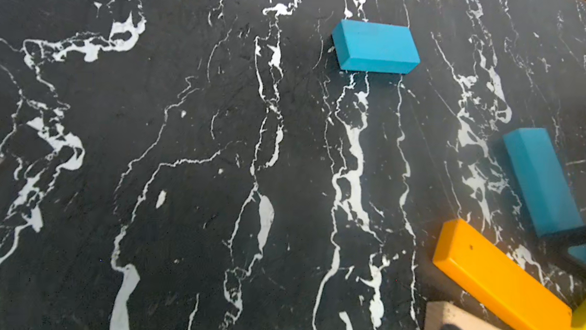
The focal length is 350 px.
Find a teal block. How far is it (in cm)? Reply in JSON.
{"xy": [375, 47], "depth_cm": 23.8}
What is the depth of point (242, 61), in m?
0.218
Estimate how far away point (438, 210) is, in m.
0.224
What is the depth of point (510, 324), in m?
0.204
